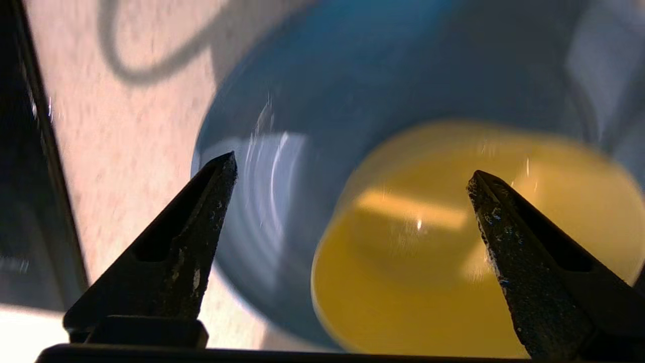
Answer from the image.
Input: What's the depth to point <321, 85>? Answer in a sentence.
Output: Measured from the camera, point <321, 85> is 13.3 cm away.
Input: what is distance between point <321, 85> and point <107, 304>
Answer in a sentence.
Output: The distance separating point <321, 85> and point <107, 304> is roughly 10.3 cm.
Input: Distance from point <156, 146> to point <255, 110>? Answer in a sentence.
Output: Going straight from point <255, 110> to point <156, 146> covers 5.2 cm.
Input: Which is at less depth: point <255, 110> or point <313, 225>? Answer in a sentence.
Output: From the camera's viewpoint, the closer of point <255, 110> and point <313, 225> is point <255, 110>.
